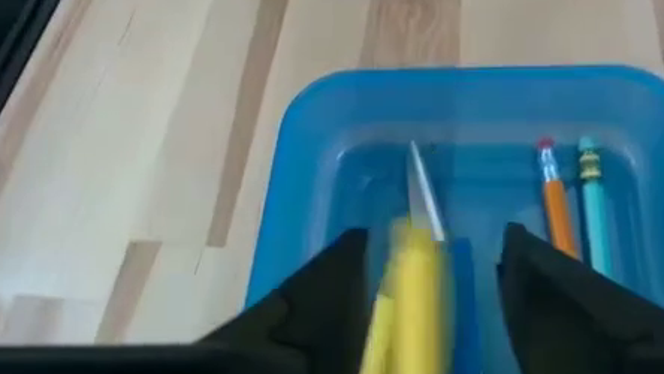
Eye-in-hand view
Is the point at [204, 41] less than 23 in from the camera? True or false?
true
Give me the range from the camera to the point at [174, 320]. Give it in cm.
~19.7 cm
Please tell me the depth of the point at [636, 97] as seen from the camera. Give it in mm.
~154 mm
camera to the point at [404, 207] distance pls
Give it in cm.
~18.9 cm
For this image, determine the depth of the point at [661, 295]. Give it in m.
~0.150 m
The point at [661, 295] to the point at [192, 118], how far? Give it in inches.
~8.1 in
